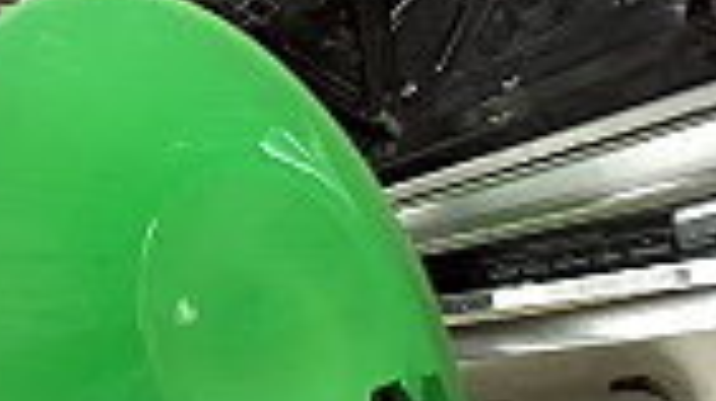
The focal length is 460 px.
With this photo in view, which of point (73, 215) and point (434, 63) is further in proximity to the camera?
point (434, 63)

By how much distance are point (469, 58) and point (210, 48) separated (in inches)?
33.70

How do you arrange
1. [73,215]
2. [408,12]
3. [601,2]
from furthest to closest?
[408,12] → [601,2] → [73,215]

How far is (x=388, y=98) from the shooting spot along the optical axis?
3.166ft

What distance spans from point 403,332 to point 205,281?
10.4cm

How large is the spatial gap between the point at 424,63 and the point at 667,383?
713 mm

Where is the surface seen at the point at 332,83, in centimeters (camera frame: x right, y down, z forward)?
(-4.9, -22.5, 88.0)

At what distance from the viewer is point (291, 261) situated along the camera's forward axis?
0.558 ft

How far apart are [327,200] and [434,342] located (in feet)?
0.224

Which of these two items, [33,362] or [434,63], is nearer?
[33,362]

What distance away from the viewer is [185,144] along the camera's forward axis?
168 mm

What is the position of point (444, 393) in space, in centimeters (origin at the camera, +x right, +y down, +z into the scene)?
(1.9, 4.2, 10.0)

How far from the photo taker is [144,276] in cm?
19.0

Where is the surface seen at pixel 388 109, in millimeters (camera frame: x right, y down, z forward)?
(63, -191, 959)

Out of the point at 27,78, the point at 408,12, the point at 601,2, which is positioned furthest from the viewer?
the point at 408,12

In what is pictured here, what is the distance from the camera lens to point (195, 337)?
0.602 feet

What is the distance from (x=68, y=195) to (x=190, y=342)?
75 millimetres

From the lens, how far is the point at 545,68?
81.5cm

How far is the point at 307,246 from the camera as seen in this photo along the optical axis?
0.166m

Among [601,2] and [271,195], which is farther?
[601,2]

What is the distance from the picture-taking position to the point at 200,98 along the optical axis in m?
0.143

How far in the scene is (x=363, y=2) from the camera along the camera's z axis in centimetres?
102.3
